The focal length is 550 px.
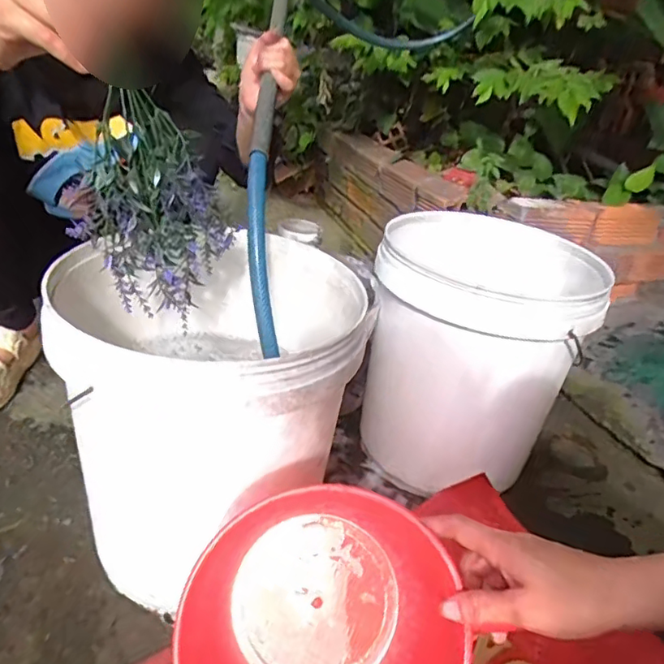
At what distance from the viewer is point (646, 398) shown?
1.040 m

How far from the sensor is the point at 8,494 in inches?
27.70

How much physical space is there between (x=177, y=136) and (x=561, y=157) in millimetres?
1267

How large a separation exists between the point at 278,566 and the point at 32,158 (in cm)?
63.5

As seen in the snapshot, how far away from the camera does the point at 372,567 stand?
45.3 cm

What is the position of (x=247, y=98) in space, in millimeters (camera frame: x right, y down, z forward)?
(-107, -298, 696)

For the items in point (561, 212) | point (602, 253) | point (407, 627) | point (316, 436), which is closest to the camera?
point (407, 627)

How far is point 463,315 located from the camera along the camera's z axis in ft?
2.067

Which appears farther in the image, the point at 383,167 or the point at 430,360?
the point at 383,167

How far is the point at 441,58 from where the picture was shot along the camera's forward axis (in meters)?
1.118

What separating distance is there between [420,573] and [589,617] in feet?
0.474

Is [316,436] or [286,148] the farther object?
[286,148]

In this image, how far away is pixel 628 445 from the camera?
3.184ft

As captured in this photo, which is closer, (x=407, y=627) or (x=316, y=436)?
(x=407, y=627)

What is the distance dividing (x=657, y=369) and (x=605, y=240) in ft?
1.021

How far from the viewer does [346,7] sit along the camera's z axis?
137.8 centimetres

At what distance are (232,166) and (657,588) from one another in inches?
30.24

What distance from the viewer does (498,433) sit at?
73.1cm

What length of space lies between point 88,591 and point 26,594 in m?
0.064

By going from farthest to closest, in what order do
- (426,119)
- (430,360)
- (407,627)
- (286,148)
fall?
(286,148), (426,119), (430,360), (407,627)

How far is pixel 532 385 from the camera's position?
692 millimetres

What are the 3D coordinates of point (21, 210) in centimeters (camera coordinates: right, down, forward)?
(-45.1, -17.6, 79.3)

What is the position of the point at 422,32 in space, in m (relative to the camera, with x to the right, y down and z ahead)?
(0.214, -0.710, 1.291)
